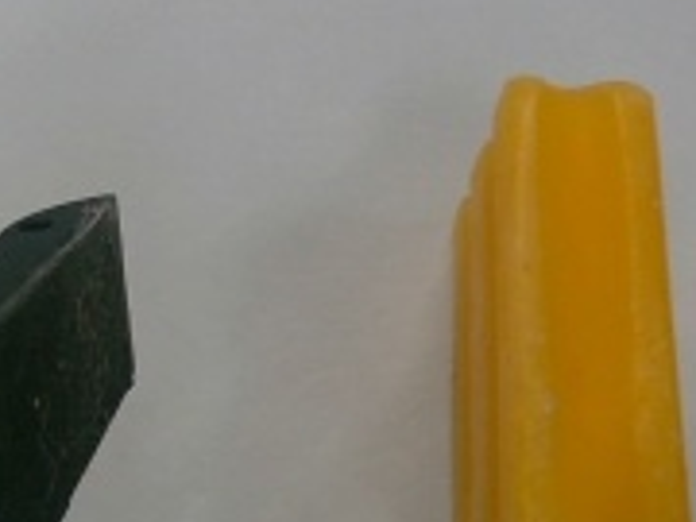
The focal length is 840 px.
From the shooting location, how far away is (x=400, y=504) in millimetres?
194

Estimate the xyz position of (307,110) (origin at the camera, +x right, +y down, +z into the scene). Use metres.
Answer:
(-0.011, -0.041, 0.230)

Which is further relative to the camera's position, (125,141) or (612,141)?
(125,141)

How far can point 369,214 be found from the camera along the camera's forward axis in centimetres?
22.0

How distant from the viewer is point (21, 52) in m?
0.236

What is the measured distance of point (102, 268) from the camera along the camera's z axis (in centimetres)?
10.2

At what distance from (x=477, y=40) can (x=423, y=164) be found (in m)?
0.042

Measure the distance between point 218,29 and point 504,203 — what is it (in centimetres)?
12.1

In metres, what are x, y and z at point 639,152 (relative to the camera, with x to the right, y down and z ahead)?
(0.053, -0.020, 0.151)

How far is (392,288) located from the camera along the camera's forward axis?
0.698ft

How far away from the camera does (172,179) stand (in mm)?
223

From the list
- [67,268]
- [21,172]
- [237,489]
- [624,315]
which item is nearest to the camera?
[67,268]

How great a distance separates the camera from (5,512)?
0.078 metres

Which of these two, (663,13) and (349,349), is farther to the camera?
(663,13)

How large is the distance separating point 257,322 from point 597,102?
0.323 feet

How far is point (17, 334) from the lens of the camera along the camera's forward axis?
0.265 ft

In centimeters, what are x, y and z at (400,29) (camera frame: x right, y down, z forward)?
(1.5, -6.6, 23.8)

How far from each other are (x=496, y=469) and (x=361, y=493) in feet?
0.189

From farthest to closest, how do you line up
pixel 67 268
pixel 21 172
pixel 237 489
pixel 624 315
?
pixel 21 172 → pixel 237 489 → pixel 624 315 → pixel 67 268

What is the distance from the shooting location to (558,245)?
14.4cm

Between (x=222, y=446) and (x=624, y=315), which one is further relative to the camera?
(x=222, y=446)

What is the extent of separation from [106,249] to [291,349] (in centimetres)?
10.8

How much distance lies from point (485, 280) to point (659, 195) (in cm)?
3.6
